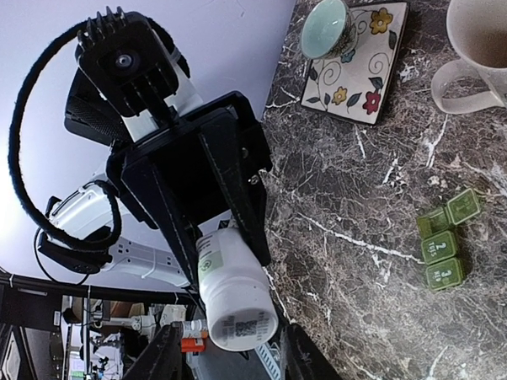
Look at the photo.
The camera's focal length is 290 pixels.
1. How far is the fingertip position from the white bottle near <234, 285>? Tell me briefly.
The white bottle near <234, 285> is 0.8 in away.
